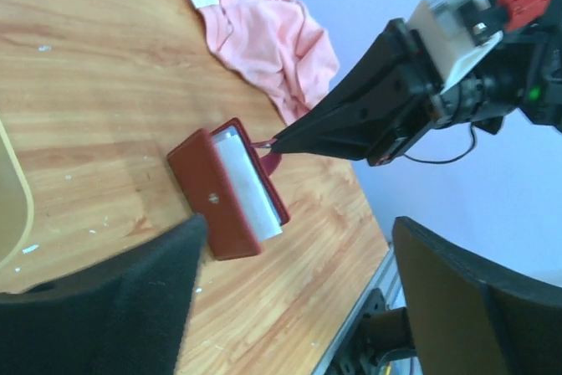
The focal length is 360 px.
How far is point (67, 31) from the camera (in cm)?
28.8
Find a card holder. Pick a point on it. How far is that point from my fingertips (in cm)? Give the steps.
Where the fingertips would meet: pixel (300, 223), depth ≈ 14.9 cm
Card holder: pixel (196, 162), depth ≈ 29.8 cm
Forward = object depth − fingertip depth = 29.8 − 14.9 = 14.9 cm
Right of the fingertips ≈ -8.7 cm
Down from the fingertips ≈ -3.1 cm
Distance = √(forward² + right² + down²) = √(14.9² + (-8.7)² + (-3.1)²) = 17.5 cm
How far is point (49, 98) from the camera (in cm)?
25.3
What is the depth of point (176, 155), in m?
0.309
